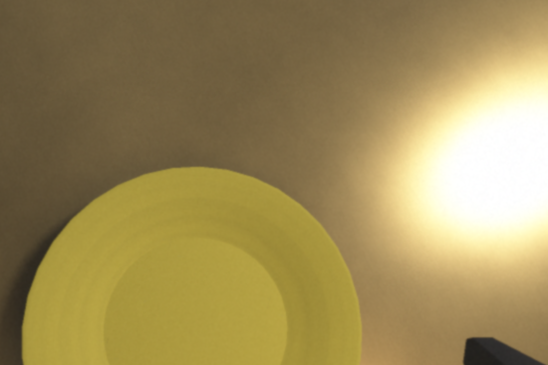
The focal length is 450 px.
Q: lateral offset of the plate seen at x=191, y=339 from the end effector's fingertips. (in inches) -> left by 1.0 inches
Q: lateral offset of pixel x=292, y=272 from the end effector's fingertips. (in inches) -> right by 2.1 inches
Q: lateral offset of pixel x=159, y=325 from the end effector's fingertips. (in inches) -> left by 2.0 inches
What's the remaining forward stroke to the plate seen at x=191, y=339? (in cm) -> 22.7 centimetres
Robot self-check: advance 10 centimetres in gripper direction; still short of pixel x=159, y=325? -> yes
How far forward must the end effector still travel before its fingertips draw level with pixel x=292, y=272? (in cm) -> 24.8 centimetres
